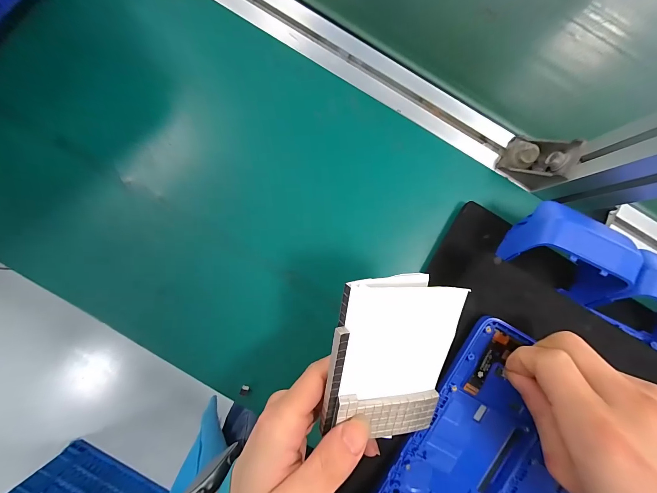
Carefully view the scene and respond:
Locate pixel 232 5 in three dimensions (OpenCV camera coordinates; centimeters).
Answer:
(-8.8, -22.1, 25.5)

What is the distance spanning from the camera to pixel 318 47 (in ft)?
0.85

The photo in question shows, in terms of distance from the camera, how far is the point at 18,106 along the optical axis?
0.808 ft

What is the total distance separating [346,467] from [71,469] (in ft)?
4.06

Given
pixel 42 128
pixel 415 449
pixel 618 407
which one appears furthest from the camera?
pixel 42 128

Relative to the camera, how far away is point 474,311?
0.21 meters

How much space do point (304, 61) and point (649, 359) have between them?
1.228 feet

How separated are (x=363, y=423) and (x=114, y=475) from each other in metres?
1.31

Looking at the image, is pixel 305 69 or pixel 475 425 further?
pixel 305 69

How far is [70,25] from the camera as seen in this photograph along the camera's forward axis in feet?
0.83

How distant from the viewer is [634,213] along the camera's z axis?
10.39 inches

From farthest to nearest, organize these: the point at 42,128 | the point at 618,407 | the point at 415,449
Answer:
1. the point at 42,128
2. the point at 415,449
3. the point at 618,407

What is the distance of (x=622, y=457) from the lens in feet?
0.45

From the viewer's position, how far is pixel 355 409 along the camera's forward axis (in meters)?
0.17

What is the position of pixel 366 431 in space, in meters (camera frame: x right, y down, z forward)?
(0.023, 0.114, 0.172)

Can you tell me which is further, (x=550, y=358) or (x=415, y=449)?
(x=415, y=449)

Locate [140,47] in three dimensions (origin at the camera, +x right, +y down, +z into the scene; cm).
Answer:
(-17.9, -18.9, 26.6)

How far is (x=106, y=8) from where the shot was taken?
25.8 cm

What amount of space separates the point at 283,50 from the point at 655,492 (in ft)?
1.25

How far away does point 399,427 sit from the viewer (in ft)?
0.63

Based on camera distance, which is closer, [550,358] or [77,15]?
[550,358]

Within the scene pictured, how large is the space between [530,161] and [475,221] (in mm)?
72

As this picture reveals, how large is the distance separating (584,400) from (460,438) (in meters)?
0.10
